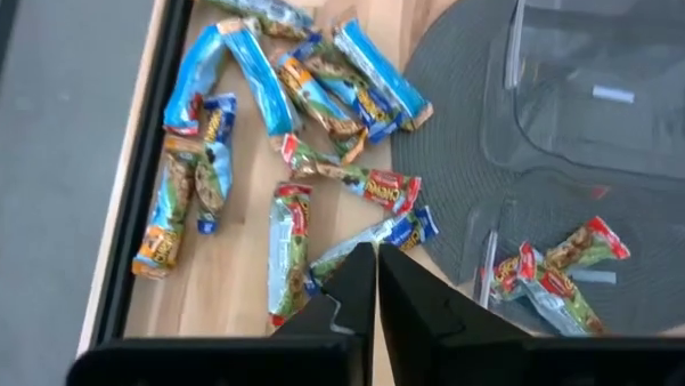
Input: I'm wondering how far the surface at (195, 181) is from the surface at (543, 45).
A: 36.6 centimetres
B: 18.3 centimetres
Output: A
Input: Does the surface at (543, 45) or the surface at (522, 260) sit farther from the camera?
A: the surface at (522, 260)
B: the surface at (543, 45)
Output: B
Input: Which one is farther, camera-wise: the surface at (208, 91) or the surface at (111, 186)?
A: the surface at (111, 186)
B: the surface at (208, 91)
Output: A
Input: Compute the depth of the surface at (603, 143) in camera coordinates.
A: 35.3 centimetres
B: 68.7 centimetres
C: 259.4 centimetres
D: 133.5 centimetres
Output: A
